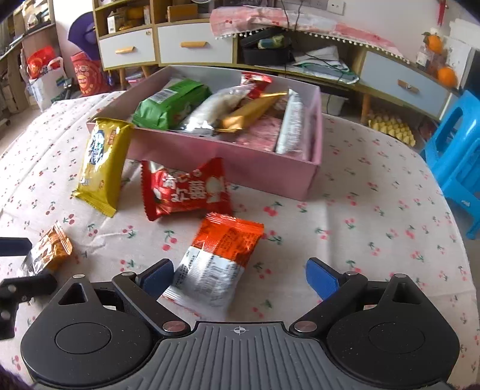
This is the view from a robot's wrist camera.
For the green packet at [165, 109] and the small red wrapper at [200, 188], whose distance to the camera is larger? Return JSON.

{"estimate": "green packet"}

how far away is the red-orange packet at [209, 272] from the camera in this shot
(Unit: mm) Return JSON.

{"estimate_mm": 130}

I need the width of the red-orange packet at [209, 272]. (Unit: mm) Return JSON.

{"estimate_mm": 38}

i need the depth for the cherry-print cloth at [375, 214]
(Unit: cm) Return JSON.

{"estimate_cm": 19.5}

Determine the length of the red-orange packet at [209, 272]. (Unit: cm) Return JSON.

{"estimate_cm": 6.6}

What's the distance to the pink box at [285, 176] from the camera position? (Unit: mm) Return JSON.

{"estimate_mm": 185}

